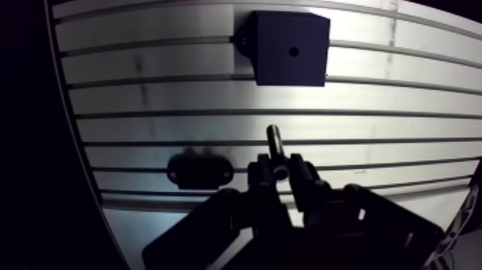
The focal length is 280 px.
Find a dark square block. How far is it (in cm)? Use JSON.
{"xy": [290, 48], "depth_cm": 26.9}
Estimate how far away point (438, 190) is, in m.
0.460
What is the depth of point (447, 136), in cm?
39.3
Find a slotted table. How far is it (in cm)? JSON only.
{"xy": [402, 93], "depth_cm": 35.6}
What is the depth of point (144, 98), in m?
0.365
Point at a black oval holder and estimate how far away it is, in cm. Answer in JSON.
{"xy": [200, 171], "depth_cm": 41.5}
